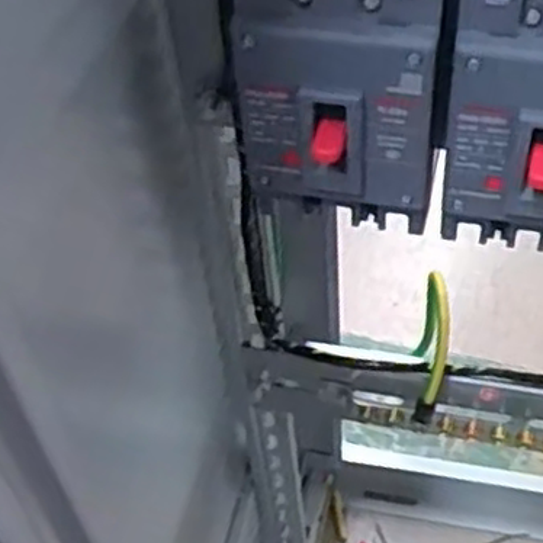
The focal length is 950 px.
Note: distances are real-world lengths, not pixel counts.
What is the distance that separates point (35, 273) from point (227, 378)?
277 millimetres

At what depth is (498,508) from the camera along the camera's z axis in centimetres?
97.4

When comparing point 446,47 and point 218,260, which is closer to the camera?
point 446,47

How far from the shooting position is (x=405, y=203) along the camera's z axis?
1.268 ft

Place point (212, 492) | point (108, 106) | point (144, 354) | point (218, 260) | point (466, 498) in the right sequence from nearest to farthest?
point (108, 106)
point (144, 354)
point (218, 260)
point (212, 492)
point (466, 498)

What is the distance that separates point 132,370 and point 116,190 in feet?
0.356

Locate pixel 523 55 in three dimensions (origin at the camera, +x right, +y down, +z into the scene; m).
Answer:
(0.087, -0.075, 0.326)

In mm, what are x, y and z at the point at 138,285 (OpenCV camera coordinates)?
(-69, 7, 497)

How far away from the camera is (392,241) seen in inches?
46.43

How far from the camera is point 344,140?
1.190 ft

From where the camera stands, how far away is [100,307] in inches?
18.15

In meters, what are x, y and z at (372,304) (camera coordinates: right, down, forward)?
(0.129, 0.042, 1.200)

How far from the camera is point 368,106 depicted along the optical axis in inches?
13.93

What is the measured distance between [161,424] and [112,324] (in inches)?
3.81

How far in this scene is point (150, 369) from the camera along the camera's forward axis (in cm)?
52.7

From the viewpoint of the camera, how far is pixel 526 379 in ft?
1.880

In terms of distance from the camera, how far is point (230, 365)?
649 millimetres

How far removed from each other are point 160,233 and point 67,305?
0.297 feet

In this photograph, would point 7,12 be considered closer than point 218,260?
Yes

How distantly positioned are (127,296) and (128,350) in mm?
30

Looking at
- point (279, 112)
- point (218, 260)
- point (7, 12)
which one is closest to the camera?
point (7, 12)

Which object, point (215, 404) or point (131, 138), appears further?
point (215, 404)

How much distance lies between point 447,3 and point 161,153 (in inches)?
7.62
